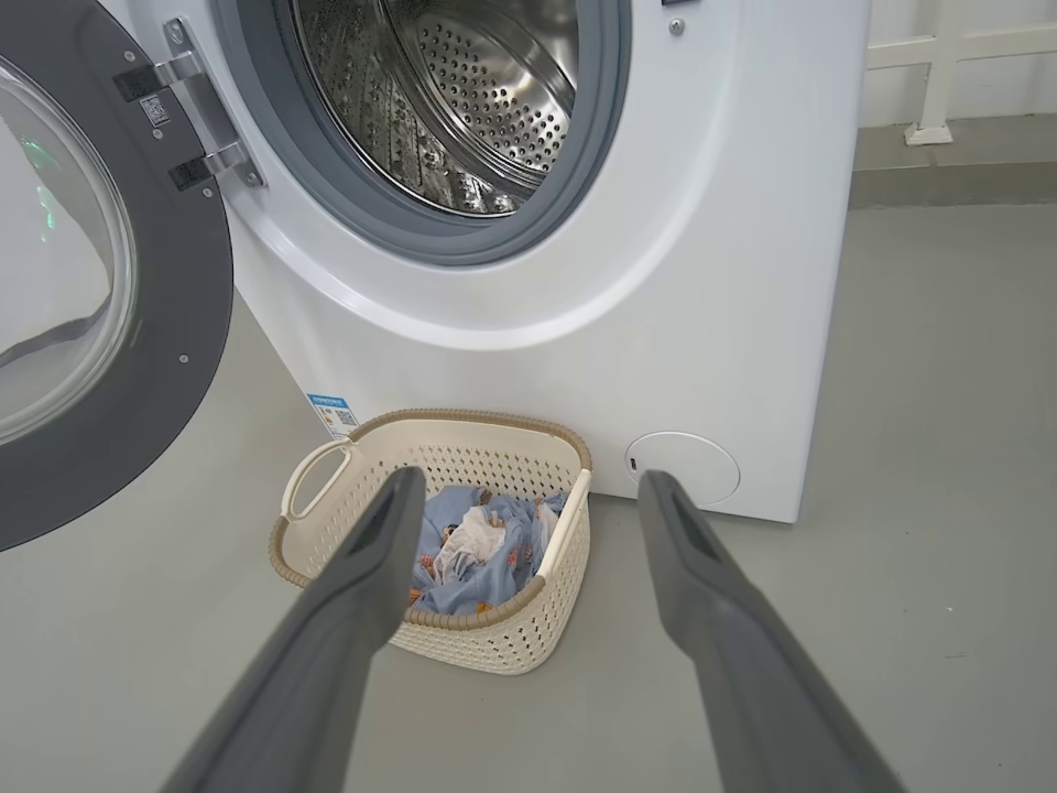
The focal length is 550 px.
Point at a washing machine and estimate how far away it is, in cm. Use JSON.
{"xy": [616, 152], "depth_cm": 35.5}
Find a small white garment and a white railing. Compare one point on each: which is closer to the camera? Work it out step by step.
Small white garment: at (473, 543), depth ≈ 48.0 cm
White railing: at (952, 45), depth ≈ 80.1 cm
Compare the depths: 48.0 < 80.1
Closer: small white garment
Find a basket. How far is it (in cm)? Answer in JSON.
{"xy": [518, 455], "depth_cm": 55.6}
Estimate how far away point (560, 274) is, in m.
0.43
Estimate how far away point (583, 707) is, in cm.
44.1
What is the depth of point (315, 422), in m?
0.85
